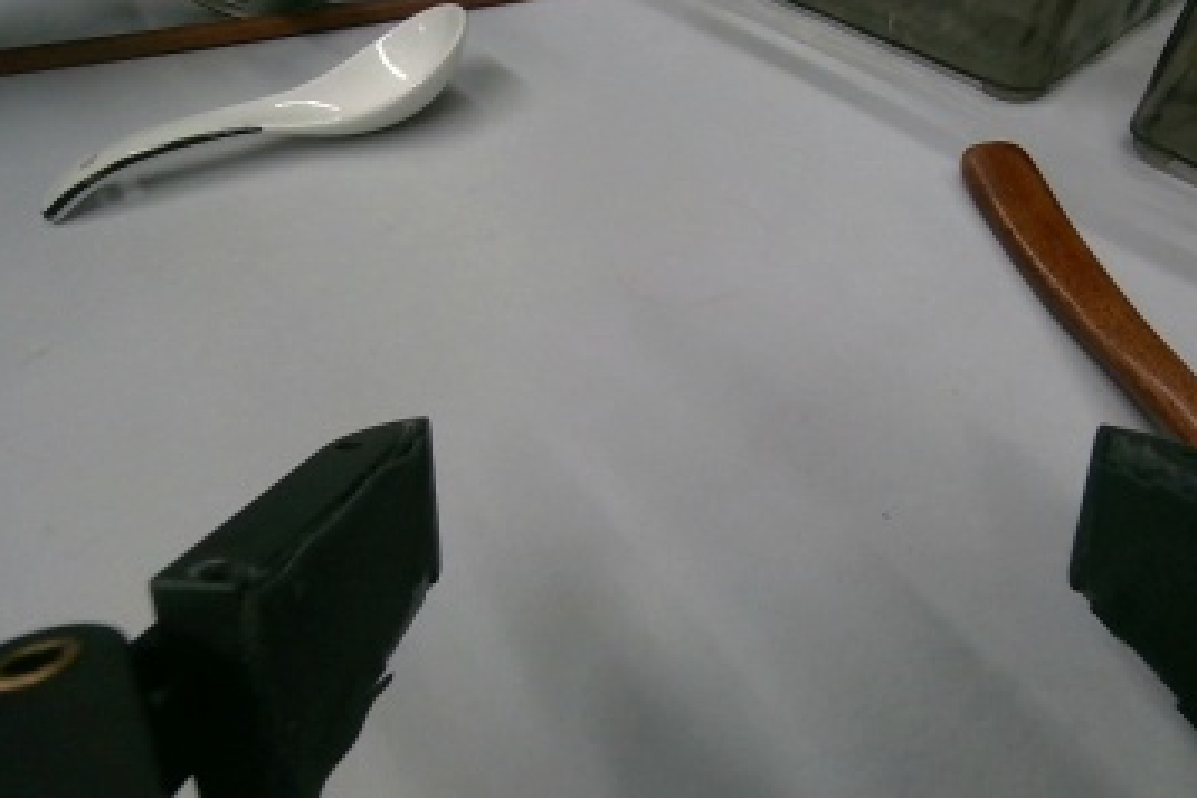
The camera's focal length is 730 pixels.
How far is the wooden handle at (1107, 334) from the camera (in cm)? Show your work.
True span ~ 1.2 cm
Edge pixels: (1088, 349), (1136, 312)
Span in pixels = sqrt((1136 - 1088)**2 + (349 - 312)**2) = 61 px
Depth = focal length * true span / span in pixels = 730 * 1.2 / 61 = 14.4 cm
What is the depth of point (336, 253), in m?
0.190
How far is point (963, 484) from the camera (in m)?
0.132
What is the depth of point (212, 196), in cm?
21.2
